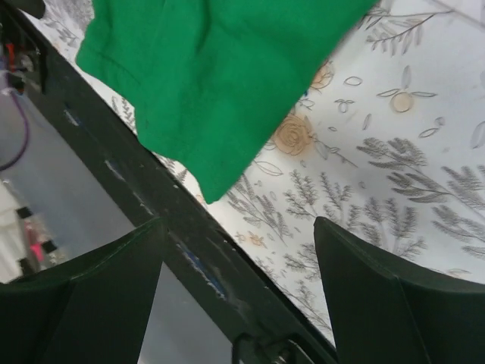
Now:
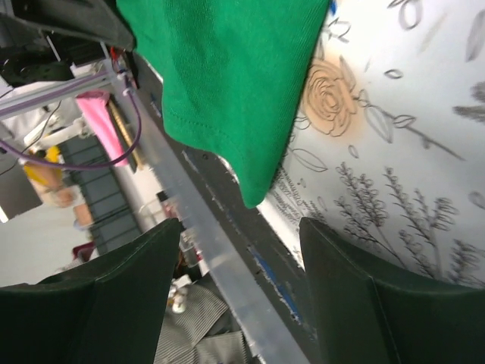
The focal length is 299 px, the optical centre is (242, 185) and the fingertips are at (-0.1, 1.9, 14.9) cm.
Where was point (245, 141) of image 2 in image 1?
[219, 154]
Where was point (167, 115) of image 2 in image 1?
[149, 129]
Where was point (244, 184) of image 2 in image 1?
[209, 186]
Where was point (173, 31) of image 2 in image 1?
[190, 77]
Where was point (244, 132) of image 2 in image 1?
[219, 148]
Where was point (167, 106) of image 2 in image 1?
[153, 123]
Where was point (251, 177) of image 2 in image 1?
[217, 180]
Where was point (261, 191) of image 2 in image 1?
[223, 191]
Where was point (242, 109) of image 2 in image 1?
[222, 133]
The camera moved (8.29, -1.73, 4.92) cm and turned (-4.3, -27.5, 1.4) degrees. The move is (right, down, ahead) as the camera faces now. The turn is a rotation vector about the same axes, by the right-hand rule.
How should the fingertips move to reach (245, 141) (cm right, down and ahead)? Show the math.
In image 1: (219, 154)
Lens distortion: small
Without the rotation = (219, 154) rotated by (4.3, 27.5, -1.4) degrees = (369, 126)
Parallax in x = 369 - 245 = 124 px
Pixels from centre = 369 - 242 = 127 px
Depth = (focal length * move right - pixels from centre * move ahead) / parallax = (299 * 8.29 - 127 * 4.92) / 124 = (2478.71 - 624.84) / 124 = 1853.87 / 124 = 15.0 cm
Right of the camera = (x - centre x) * depth / focal length = (245 - 242) * 15.0 / 299 = 0.2 cm
Down from the camera = (y - centre y) * depth / focal length = (141 - 185) * 15.0 / 299 = -2.2 cm
Offset = (right, down, depth) - fingertips = (0.2, -2.2, 15.0) - (-0.1, 1.9, 14.9) = (0.3, -4.1, 0.1) cm
If I closed now, would that point be between the fingertips? no
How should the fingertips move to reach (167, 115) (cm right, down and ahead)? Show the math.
In image 1: (149, 129)
Lens distortion: small
Without the rotation = (149, 129) rotated by (4.3, 27.5, -1.4) degrees = (294, 108)
Parallax in x = 294 - 167 = 127 px
Pixels from centre = 294 - 242 = 52 px
Depth = (focal length * move right - pixels from centre * move ahead) / parallax = (299 * 8.29 - 52 * 4.92) / 127 = (2478.71 - 255.84) / 127 = 2222.87 / 127 = 17.5 cm
Right of the camera = (x - centre x) * depth / focal length = (167 - 242) * 17.5 / 299 = -4.4 cm
Down from the camera = (y - centre y) * depth / focal length = (115 - 185) * 17.5 / 299 = -4.1 cm
Offset = (right, down, depth) - fingertips = (-4.4, -4.1, 17.5) - (-0.1, 1.9, 14.9) = (-4.3, -6.0, 2.6) cm
If I closed now, would that point be between the fingertips? no
